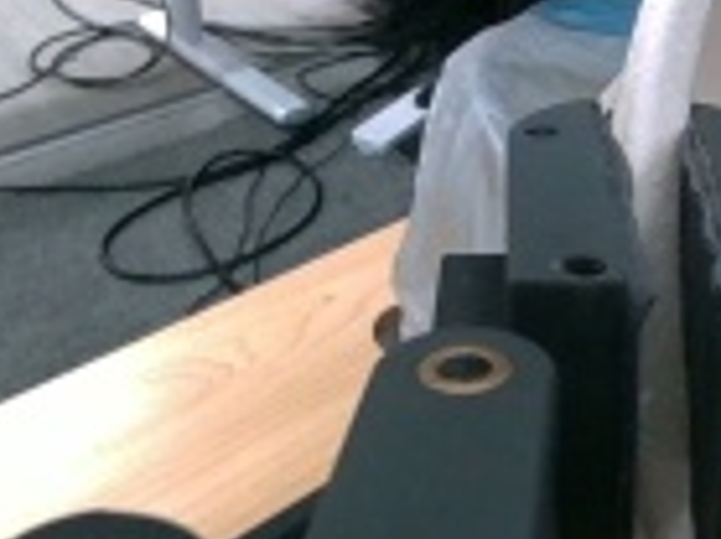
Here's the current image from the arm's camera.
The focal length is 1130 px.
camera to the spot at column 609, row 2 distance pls 33.7 cm.
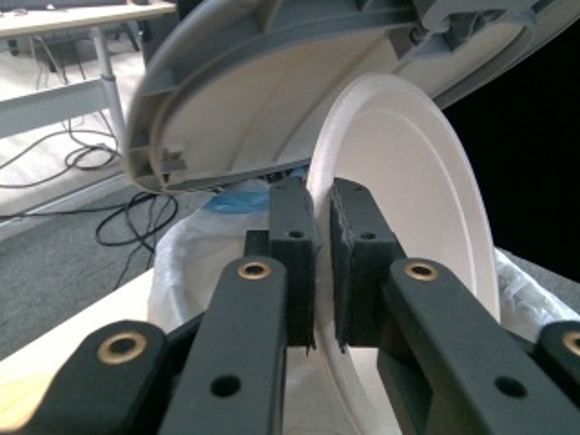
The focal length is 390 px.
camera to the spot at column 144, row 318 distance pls 47.7 cm.
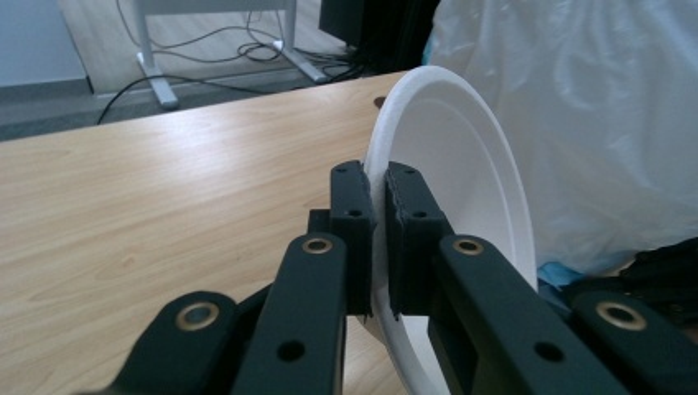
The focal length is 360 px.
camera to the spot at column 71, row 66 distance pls 145.2 cm.
